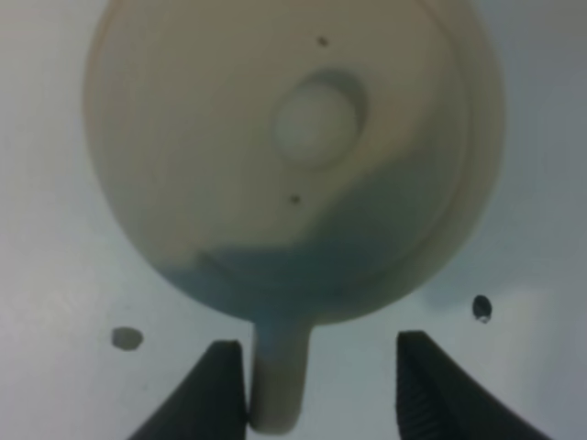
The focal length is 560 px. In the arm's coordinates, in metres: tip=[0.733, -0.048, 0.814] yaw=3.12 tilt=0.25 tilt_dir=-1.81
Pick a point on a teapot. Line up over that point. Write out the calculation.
Teapot: at (293, 156)
Going straight down, the gripper lands at: (290, 298)
Offset right in the image ≈ 0.001 m
Offset up in the image ≈ 0.042 m
Image right, in the arm's axes = (cos(yaw), sin(yaw)) = (cos(3.12), sin(3.12)) = (-1.000, 0.022)
Image up, in the arm's axes = (-sin(yaw), cos(yaw)) = (-0.022, -1.000)
Move = offset right · image right + offset up · image up = 0.001 · (-1.000, 0.022) + 0.042 · (-0.022, -1.000) = (-0.002, -0.042) m
Target = tip + move = (0.733, -0.048) + (-0.002, -0.042) = (0.731, -0.090) m
Distance to move = √((-0.002)² + (-0.042)²) = 0.042 m
Lined up before the move (within 0.02 m)? 0.042 ≥ 0.02, so no
